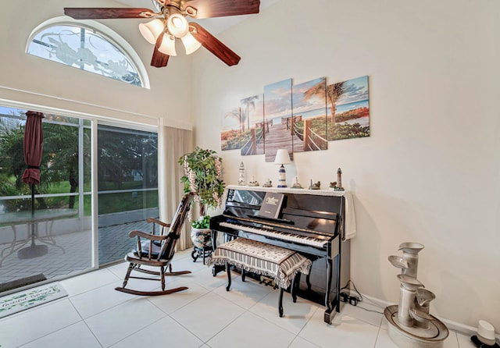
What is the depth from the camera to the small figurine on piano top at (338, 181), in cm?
227.1
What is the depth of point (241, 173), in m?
3.158
